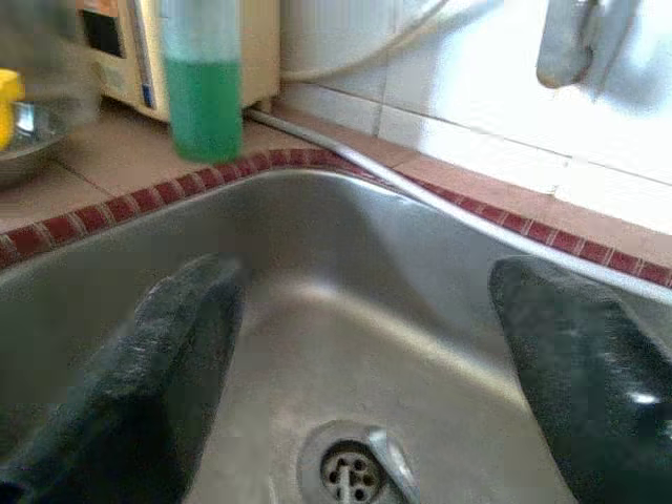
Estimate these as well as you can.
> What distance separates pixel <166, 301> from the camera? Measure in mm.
69 mm
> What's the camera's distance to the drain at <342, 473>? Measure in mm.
308 mm
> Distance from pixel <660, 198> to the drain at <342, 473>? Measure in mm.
317 mm
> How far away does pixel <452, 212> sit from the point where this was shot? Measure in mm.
330 mm
